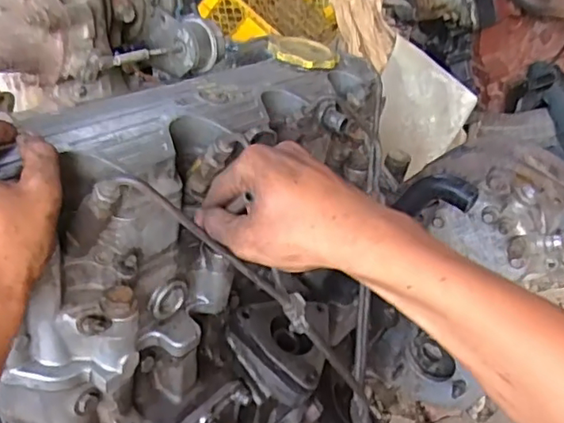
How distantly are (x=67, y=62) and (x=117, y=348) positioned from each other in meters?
0.279

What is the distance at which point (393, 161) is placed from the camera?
776 mm

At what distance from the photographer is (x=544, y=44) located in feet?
5.268

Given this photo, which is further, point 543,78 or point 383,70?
point 543,78

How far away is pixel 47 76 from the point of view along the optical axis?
21.30 inches

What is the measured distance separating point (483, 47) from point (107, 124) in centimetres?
135.7

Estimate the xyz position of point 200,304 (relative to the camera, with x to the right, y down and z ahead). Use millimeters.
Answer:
(-71, 81, 500)

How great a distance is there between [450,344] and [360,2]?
1.071 meters

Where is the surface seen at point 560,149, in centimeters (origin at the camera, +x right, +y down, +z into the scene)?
(71.3, -15.9, 147.9)

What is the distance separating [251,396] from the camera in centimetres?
54.5

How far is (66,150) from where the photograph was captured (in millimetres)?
386

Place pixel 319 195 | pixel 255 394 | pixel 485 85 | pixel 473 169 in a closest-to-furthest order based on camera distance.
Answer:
pixel 319 195 < pixel 255 394 < pixel 473 169 < pixel 485 85

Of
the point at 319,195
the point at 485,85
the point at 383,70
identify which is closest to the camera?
the point at 319,195

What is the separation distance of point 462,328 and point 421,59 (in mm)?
1084

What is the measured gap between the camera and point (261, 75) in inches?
22.24

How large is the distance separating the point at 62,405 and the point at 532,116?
1.433 meters

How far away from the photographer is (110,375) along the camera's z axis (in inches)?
16.59

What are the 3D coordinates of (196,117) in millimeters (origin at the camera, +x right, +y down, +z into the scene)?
(-70, -77, 471)

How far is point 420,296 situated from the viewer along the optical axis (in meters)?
0.295

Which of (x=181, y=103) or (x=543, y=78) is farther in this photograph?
(x=543, y=78)

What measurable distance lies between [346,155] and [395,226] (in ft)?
1.146

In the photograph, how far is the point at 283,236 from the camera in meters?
0.326

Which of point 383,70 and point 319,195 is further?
point 383,70
